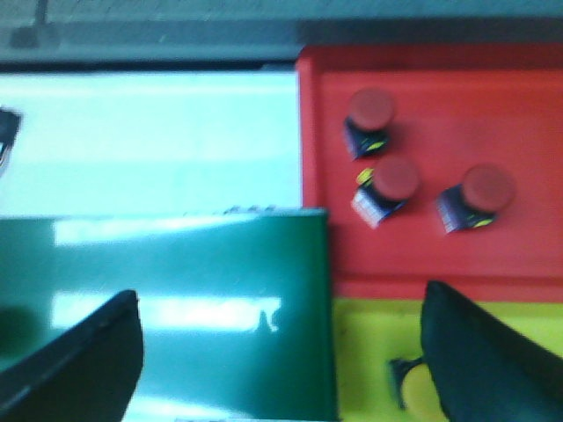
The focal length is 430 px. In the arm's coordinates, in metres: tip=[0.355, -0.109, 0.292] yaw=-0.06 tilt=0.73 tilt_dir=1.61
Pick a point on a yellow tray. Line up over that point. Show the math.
Yellow tray: pixel (369, 343)
Where the gripper would land: (312, 347)
Offset right in the image ≈ 0.045 m
Offset up in the image ≈ 0.005 m
Image right, in the arm's axes = (cos(yaw), sin(yaw)) = (cos(-0.06), sin(-0.06)) = (0.998, -0.060)
Image up, in the arm's axes = (-sin(yaw), cos(yaw)) = (0.060, 0.998)
Move = offset right * image right + offset up * image up = 0.045 * (0.998, -0.060) + 0.005 * (0.060, 0.998) = (0.045, 0.002) m
Goal = tip + move = (0.355, -0.109) + (0.045, 0.002) = (0.400, -0.107) m
Distance to move = sqrt(0.045^2 + 0.002^2) = 0.045 m
Lined up to begin with (within 0.02 m)? 0.045 >= 0.02, so no
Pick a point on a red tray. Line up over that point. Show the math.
Red tray: pixel (529, 254)
Where the gripper would land: (312, 347)
Offset right in the image ≈ 0.190 m
Offset up in the image ≈ 0.073 m
Image right, in the arm's axes = (cos(yaw), sin(yaw)) = (cos(-0.06), sin(-0.06)) = (0.998, -0.060)
Image up, in the arm's axes = (-sin(yaw), cos(yaw)) = (0.060, 0.998)
Move = offset right * image right + offset up * image up = 0.190 * (0.998, -0.060) + 0.073 * (0.060, 0.998) = (0.194, 0.061) m
Goal = tip + move = (0.355, -0.109) + (0.194, 0.061) = (0.549, -0.048) m
Distance to move = sqrt(0.194^2 + 0.061^2) = 0.203 m
Lined up to begin with (within 0.02 m)? 0.203 >= 0.02, so no
